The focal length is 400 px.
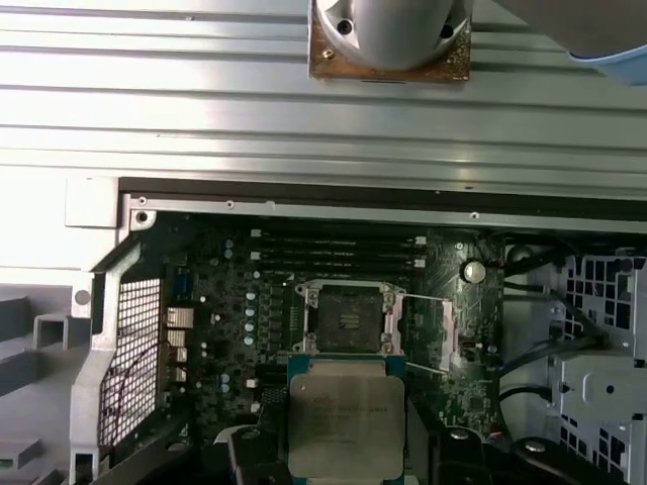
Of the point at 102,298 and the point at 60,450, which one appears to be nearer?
the point at 102,298

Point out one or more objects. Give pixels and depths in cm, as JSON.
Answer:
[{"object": "motherboard", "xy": [222, 313], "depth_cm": 37.1}, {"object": "chip", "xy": [345, 413], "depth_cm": 14.7}]

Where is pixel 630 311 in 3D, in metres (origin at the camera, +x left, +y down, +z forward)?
(-0.229, 0.048, 0.294)

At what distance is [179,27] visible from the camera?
401 millimetres

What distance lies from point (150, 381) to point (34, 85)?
0.321 meters

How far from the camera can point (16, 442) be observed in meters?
0.383

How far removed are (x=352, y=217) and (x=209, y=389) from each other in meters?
0.242

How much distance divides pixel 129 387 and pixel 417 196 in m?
0.234

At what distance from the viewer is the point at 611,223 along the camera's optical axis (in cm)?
22.3

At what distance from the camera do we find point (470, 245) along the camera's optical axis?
37.3 centimetres

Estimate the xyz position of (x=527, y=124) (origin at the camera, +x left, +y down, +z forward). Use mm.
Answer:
(-206, -122, 399)

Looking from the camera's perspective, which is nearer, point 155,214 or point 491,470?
point 491,470

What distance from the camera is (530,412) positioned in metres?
0.385

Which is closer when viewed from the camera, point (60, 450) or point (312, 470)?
point (312, 470)

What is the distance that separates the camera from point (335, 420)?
14.7cm

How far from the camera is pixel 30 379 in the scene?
380 millimetres

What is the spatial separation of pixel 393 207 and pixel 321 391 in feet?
0.378

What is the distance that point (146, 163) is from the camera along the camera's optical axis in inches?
15.68
